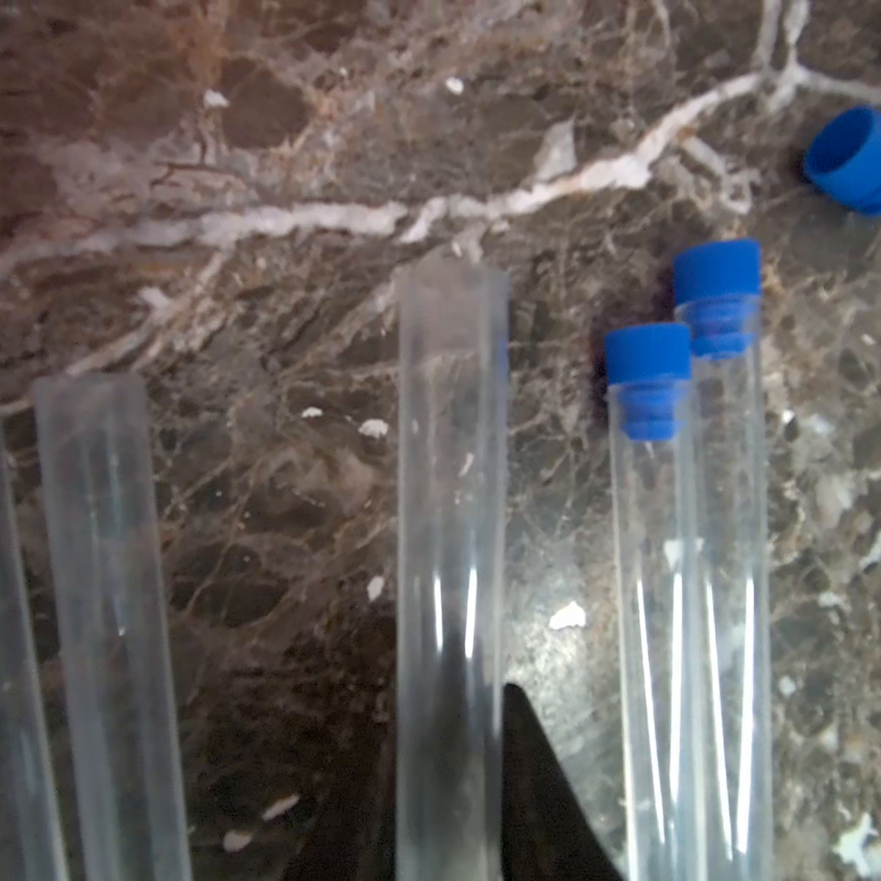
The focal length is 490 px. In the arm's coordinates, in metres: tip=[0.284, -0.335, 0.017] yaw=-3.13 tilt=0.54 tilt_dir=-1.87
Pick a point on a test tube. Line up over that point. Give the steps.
Test tube: pixel (93, 420)
Going straight down, the gripper lands at: (441, 706)
Offset right in the image ~ -0.062 m
Offset up in the image ~ 0.052 m
Image right, in the arm's axes = (cos(yaw), sin(yaw)) = (cos(-3.13), sin(-3.13)) = (-1.000, -0.012)
Image up, in the arm's axes = (-sin(yaw), cos(yaw)) = (0.012, -1.000)
Move = offset right * image right + offset up * image up = -0.062 * (-1.000, -0.012) + 0.052 * (0.012, -1.000) = (0.063, -0.051) m
Goal = tip + move = (0.284, -0.335) + (0.063, -0.051) = (0.347, -0.386) m
Length of the move = sqrt(0.063**2 + (-0.051)**2) = 0.081 m
Lined up already (within 0.02 m)? 0.081 >= 0.02, so no
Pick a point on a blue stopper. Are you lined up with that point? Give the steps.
Blue stopper: pixel (866, 169)
Going straight down, the gripper lands at: (441, 706)
Offset right in the image ~ 0.087 m
Offset up in the image ~ 0.101 m
Image right, in the arm's axes = (cos(yaw), sin(yaw)) = (cos(-3.13), sin(-3.13)) = (-1.000, -0.012)
Image up, in the arm's axes = (-sin(yaw), cos(yaw)) = (0.012, -1.000)
Move = offset right * image right + offset up * image up = 0.087 * (-1.000, -0.012) + 0.101 * (0.012, -1.000) = (-0.086, -0.102) m
Goal = tip + move = (0.284, -0.335) + (-0.086, -0.102) = (0.198, -0.437) m
Length of the move = sqrt((-0.086)**2 + (-0.102)**2) = 0.133 m
Lined up (within 0.02 m)? 0.133 >= 0.02, so no
